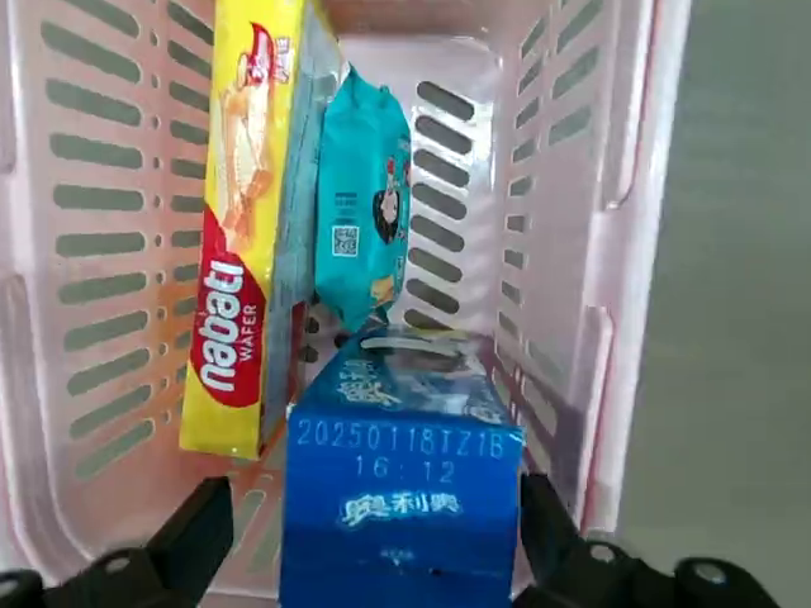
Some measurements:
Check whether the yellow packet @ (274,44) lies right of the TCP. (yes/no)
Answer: No.
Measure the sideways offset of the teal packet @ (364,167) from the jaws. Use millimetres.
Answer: 12 mm left.
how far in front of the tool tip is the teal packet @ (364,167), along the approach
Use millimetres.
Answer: ~86 mm.
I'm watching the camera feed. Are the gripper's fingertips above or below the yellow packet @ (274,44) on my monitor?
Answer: Below.
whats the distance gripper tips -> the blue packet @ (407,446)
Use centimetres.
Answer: ~4.4 cm.
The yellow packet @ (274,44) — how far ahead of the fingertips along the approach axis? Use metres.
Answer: ~0.041 m.
